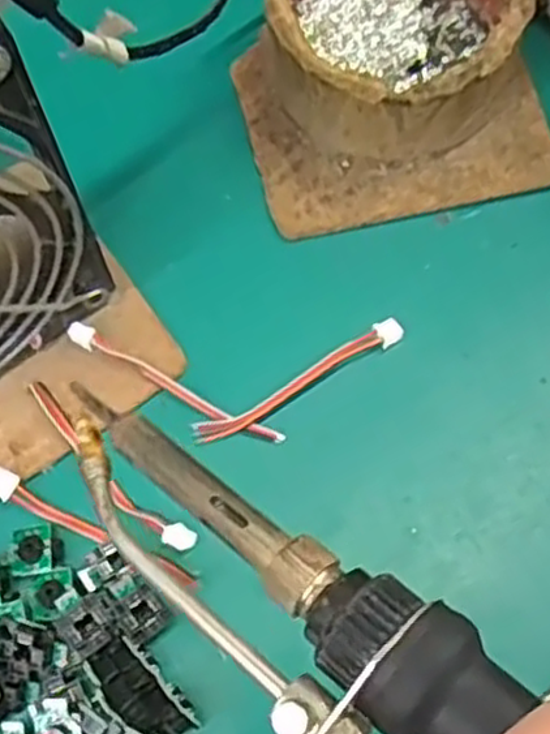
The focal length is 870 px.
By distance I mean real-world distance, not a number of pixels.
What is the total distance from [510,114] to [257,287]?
4.37 inches

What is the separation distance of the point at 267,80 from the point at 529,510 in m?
0.18

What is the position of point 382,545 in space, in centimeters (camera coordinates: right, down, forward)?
(3.4, 5.6, 26.6)

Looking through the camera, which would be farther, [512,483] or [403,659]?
[512,483]

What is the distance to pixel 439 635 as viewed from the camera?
13.4 centimetres

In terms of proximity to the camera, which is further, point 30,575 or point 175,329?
point 175,329

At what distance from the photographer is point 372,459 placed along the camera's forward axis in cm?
27.6

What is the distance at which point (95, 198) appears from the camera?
0.31 metres

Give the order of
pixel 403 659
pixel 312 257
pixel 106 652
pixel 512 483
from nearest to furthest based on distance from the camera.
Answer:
pixel 403 659
pixel 106 652
pixel 512 483
pixel 312 257

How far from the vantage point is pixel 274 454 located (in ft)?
0.91

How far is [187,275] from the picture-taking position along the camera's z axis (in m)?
0.30

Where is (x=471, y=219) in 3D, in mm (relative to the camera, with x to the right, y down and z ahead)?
(68, -50, 307)

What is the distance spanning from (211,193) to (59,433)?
99mm

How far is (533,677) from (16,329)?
0.19 meters

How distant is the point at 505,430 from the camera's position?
279 millimetres

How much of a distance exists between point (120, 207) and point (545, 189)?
147mm

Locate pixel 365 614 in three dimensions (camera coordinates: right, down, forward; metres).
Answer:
(0.014, 0.039, 0.134)

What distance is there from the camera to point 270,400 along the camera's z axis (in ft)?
0.92

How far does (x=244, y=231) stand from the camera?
12.01 inches

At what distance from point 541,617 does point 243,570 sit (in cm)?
9.2

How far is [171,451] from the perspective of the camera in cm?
16.1

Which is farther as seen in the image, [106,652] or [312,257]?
[312,257]

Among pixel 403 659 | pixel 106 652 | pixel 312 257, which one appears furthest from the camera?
pixel 312 257
